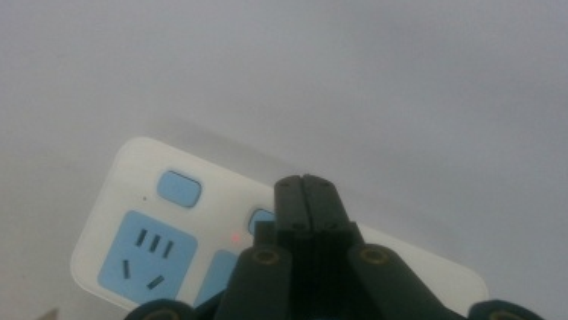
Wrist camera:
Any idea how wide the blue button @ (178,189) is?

~1.2 cm

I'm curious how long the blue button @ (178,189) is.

~1.8 cm

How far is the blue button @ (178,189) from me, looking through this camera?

~13.9 cm

